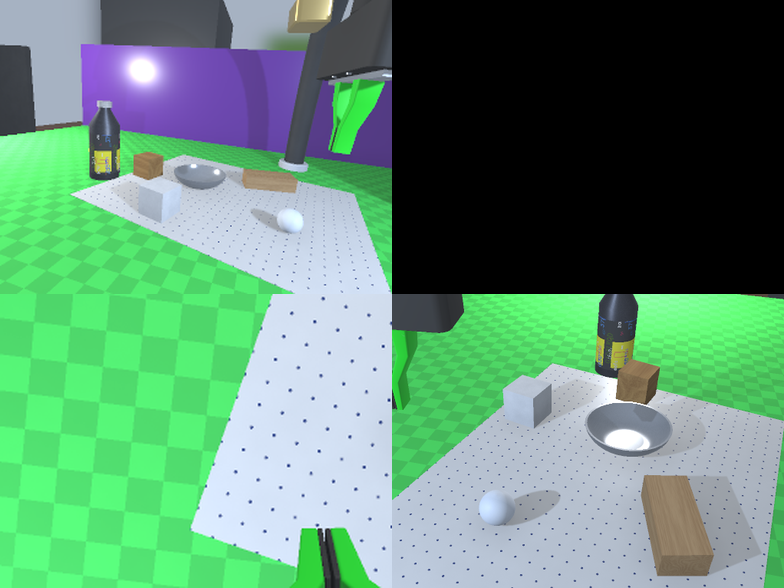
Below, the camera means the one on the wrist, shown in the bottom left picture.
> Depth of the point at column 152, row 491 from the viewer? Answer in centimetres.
31 centimetres.
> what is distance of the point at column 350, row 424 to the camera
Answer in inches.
10 inches.
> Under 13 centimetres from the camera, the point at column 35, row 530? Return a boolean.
False
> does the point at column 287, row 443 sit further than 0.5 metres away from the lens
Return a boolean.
False
